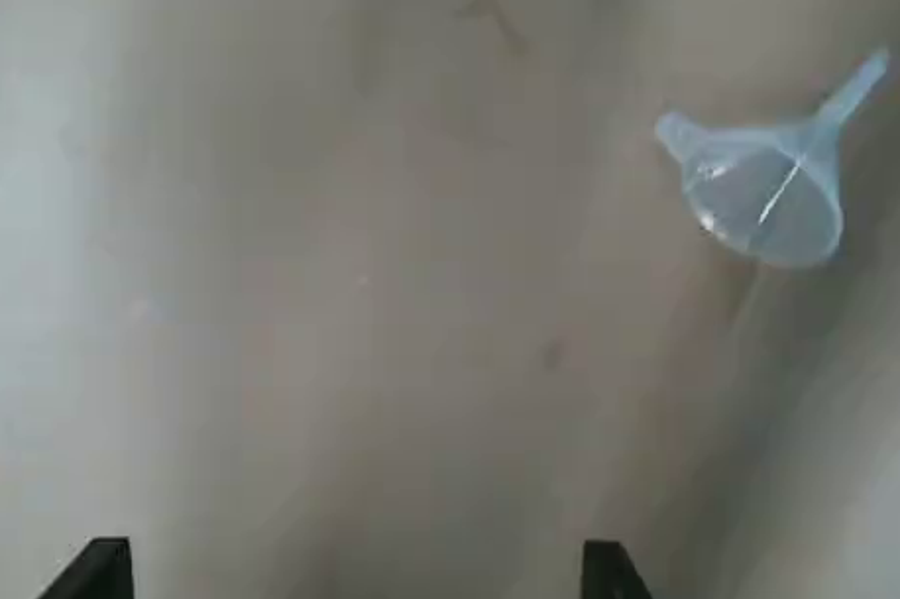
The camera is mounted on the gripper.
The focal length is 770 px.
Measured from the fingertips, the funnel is 37.6 cm away.
